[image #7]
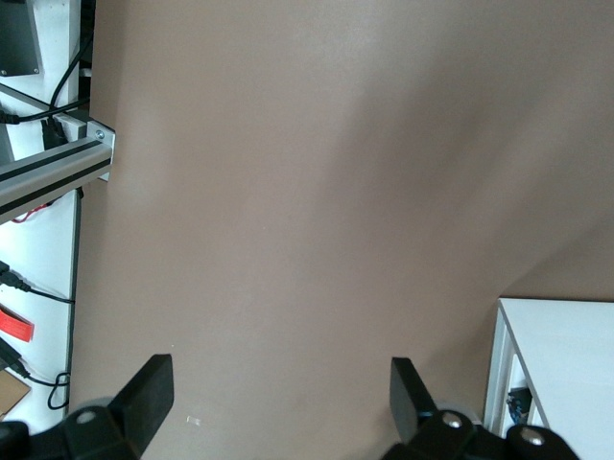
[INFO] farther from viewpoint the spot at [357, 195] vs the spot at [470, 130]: the spot at [357, 195]
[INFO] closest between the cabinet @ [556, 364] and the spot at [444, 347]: the cabinet @ [556, 364]
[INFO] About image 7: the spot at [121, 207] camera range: 0.55 m
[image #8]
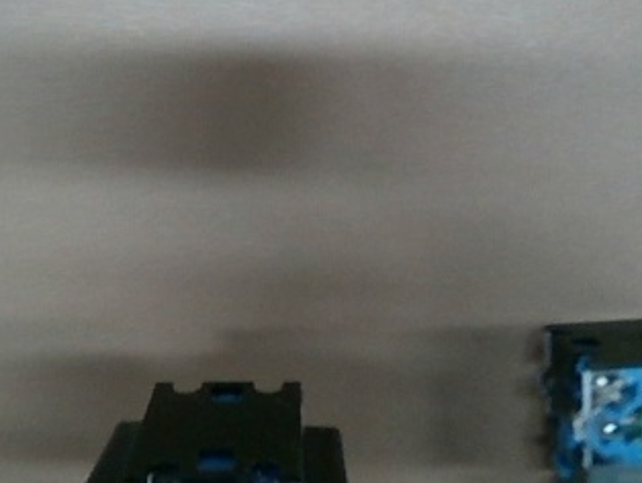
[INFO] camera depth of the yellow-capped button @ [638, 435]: 0.19 m
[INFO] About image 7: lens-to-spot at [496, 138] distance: 0.40 m
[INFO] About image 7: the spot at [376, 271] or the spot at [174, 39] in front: the spot at [174, 39]
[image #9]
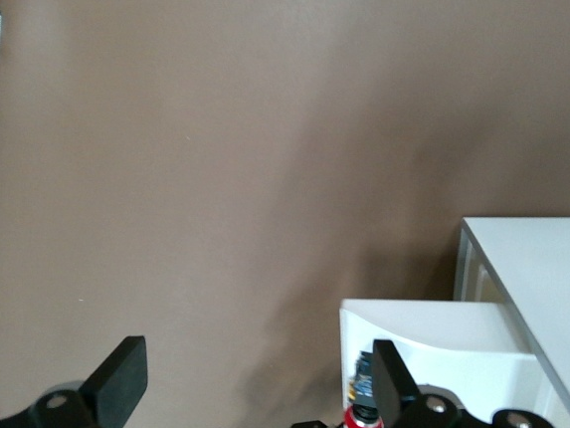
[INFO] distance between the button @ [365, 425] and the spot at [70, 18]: 0.51 m
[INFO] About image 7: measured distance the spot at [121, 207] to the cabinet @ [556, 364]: 0.59 m
